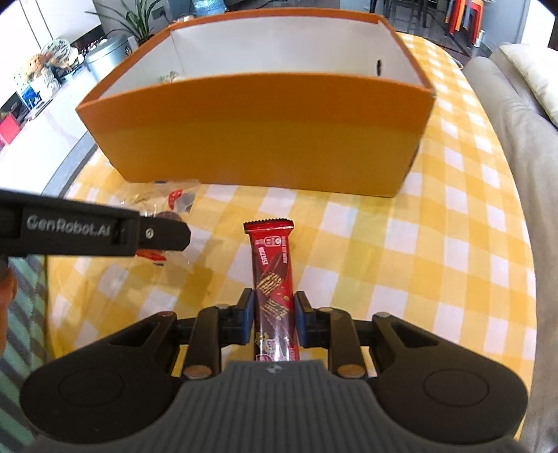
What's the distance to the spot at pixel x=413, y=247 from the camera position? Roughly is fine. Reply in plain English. Measured from the camera, the spot at pixel x=413, y=247 is 8 in away.
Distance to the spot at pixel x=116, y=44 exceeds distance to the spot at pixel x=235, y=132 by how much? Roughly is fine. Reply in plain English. Along the depth axis, the spot at pixel x=116, y=44 lies beyond the spot at pixel x=235, y=132 by 25 in.
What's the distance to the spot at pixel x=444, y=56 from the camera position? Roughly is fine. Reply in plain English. The depth of the spot at pixel x=444, y=56 is 15 in.
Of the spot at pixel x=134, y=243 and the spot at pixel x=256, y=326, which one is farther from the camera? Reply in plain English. Looking at the spot at pixel x=256, y=326 and the spot at pixel x=134, y=243, the one further back is the spot at pixel x=256, y=326.
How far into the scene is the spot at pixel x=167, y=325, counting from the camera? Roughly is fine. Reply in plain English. The distance from the camera to the spot at pixel x=167, y=325 is 3 in.
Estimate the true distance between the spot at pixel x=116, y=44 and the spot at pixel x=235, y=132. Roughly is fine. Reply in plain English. In the real scene, the spot at pixel x=116, y=44 and the spot at pixel x=235, y=132 are separated by 51 in, point to point.
